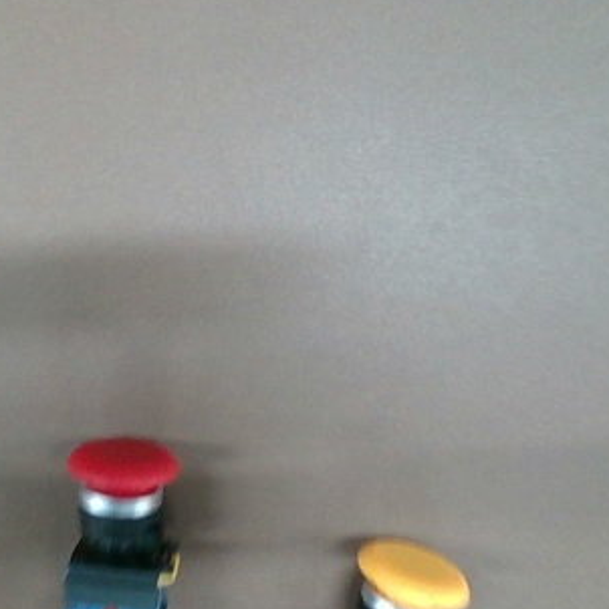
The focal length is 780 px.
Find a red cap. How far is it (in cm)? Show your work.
Pixel: (126, 468)
Edge pixels: (67, 467), (178, 467)
Size in pixels = 178 - 67 = 111 px
True size ~ 3.7 cm
Distance from the camera = focal length * true size / size in pixels = 780 * 3.7 / 111 = 26.0 cm
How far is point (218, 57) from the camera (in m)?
0.261
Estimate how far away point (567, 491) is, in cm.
27.6
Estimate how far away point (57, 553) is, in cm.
29.2
